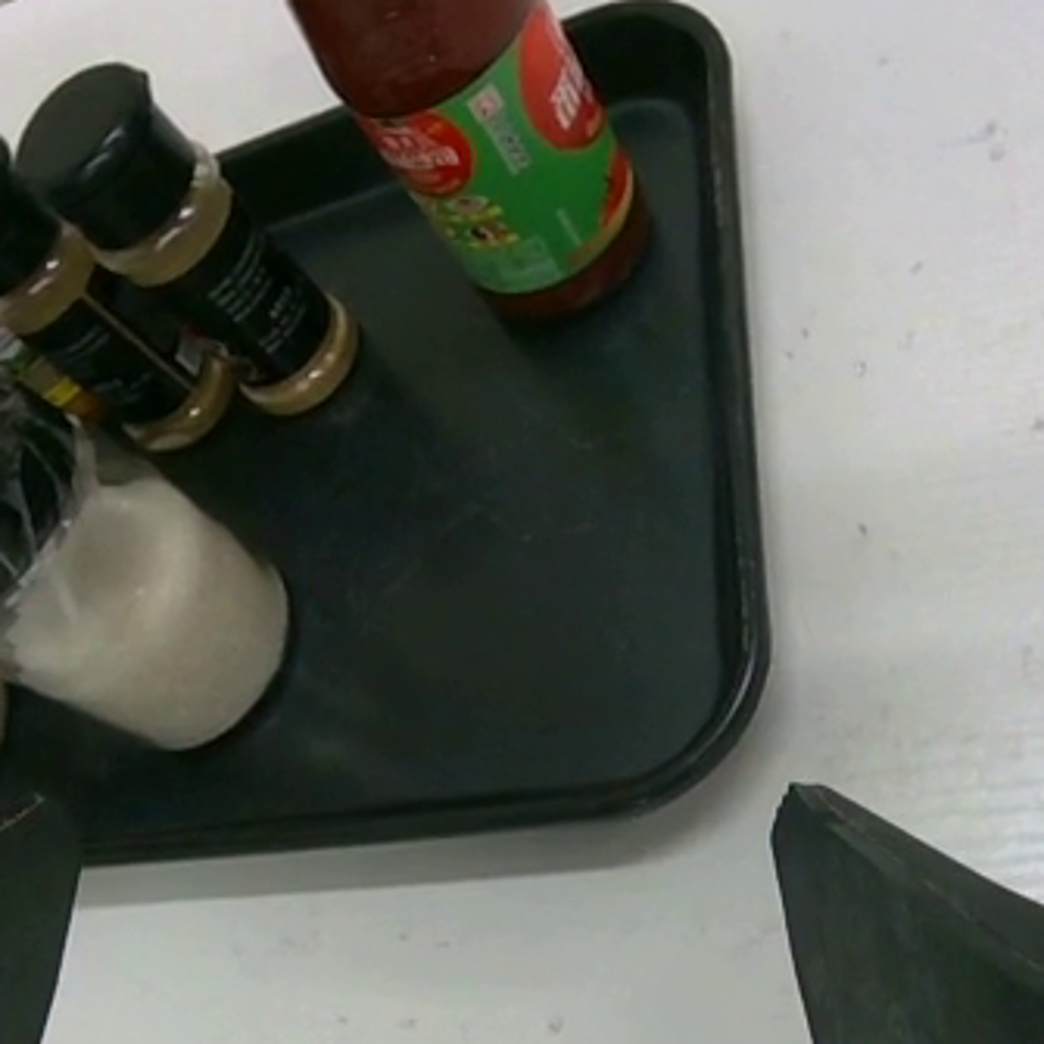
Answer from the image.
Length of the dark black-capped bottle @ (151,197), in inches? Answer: about 4.2in
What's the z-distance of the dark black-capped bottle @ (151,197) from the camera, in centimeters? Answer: about 30.2cm
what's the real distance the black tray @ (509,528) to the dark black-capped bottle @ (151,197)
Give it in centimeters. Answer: about 12.2cm
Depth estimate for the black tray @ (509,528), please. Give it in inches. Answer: about 12.7in
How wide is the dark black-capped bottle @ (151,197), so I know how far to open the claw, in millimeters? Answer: about 34mm
